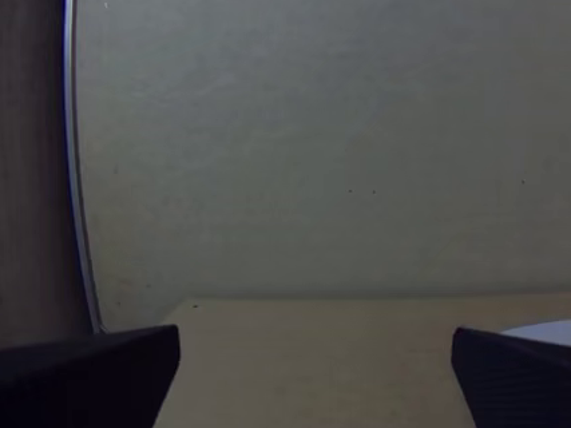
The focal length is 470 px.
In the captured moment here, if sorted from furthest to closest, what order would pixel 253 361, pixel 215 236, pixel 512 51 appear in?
pixel 215 236
pixel 512 51
pixel 253 361

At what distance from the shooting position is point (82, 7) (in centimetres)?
57.1

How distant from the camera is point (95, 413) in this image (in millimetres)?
67

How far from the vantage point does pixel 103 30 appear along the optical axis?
571mm

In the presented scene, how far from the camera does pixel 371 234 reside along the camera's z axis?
1.852ft

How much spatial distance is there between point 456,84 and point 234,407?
433 millimetres

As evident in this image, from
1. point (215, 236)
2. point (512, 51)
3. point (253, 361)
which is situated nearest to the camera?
point (253, 361)

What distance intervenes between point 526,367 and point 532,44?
549 mm

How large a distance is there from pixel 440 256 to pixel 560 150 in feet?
0.683

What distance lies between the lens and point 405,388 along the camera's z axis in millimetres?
324

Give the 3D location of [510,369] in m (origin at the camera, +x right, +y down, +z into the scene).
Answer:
(0.042, 0.030, 0.076)

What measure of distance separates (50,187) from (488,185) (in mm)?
597

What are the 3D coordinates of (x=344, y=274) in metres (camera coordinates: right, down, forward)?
(0.074, 0.077, 0.579)

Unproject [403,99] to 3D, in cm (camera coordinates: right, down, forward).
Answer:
(13.9, -13.8, 53.0)

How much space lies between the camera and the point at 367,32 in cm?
52.3

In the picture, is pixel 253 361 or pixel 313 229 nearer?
pixel 253 361

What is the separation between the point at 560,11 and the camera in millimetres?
473

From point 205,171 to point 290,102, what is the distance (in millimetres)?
139

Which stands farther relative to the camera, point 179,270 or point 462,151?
point 179,270

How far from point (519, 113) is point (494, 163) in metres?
0.073

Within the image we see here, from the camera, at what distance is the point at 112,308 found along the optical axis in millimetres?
646

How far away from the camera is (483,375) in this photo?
0.088 metres

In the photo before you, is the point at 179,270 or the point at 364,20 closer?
the point at 364,20
